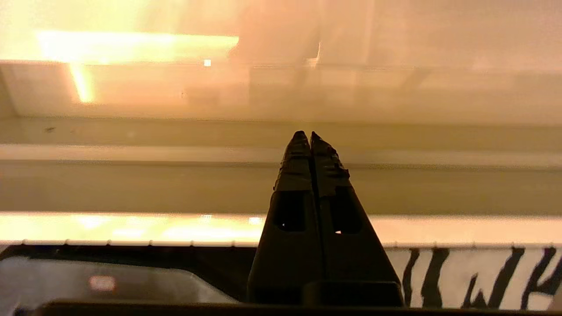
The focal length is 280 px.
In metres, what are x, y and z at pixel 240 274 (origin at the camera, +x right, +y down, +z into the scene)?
(-0.064, 0.177, 0.433)

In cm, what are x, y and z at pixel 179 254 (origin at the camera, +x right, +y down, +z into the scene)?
(-14.2, 13.3, 39.3)

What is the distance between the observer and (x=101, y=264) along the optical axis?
1.245ft

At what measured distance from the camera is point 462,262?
0.697m

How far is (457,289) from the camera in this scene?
28.21 inches

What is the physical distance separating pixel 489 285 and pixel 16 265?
965mm

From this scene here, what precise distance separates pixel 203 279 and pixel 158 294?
6.8 cm

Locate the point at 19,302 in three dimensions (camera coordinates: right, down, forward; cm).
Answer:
(-36.0, 19.5, 38.6)

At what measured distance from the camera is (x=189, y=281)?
1.259 feet

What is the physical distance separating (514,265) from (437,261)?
199 millimetres

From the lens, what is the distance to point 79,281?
0.385 meters

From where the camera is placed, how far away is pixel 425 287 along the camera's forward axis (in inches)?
28.23

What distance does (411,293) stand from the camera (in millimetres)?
723

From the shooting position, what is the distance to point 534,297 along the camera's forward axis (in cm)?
72.2

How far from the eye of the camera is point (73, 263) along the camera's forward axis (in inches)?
14.84
